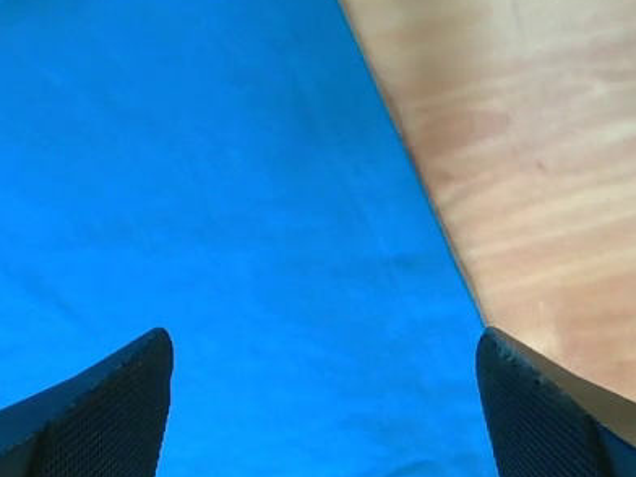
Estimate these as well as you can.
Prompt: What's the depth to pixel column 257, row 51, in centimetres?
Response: 19 cm.

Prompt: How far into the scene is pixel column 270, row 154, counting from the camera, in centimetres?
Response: 20 cm.

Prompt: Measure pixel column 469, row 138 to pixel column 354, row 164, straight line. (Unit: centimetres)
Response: 4 cm.

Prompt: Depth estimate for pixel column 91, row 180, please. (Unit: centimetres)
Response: 21 cm.

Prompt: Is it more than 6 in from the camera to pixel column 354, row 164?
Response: Yep.

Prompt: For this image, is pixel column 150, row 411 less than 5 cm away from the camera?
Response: Nope.

